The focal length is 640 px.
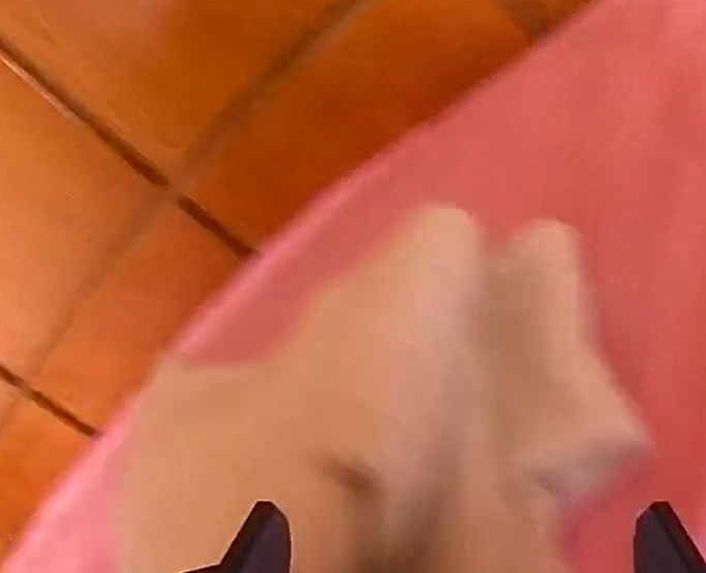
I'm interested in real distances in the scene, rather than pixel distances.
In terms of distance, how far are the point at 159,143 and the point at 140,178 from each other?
0.151 ft

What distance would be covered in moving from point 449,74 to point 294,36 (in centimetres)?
15.7

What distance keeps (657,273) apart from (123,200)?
59.7cm

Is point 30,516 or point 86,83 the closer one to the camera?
point 86,83

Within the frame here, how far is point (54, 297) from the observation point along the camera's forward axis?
2.452ft

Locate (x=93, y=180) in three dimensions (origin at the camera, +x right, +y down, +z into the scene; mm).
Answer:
(-291, -123, 670)

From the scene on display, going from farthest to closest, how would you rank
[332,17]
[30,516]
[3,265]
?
[30,516] > [3,265] > [332,17]

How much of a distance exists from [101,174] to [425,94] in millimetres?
358

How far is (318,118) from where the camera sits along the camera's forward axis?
63.8 centimetres

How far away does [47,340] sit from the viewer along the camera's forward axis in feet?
2.566

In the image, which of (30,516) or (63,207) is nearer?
(63,207)

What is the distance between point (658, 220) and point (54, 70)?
0.609 meters

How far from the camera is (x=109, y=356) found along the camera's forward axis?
0.795 meters

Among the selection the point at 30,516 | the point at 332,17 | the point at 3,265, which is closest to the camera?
the point at 332,17

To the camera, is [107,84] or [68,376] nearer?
[107,84]

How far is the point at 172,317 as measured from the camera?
76.1cm

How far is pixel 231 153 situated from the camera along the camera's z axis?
0.657 m

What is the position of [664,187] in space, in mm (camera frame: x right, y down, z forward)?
(136, -47, 259)

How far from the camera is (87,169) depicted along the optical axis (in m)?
0.664

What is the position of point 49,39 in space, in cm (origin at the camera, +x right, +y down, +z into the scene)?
(-32.6, -26.3, 58.6)

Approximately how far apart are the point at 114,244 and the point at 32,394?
0.956 ft

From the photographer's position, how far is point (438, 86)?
0.616 metres

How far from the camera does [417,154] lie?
527 millimetres
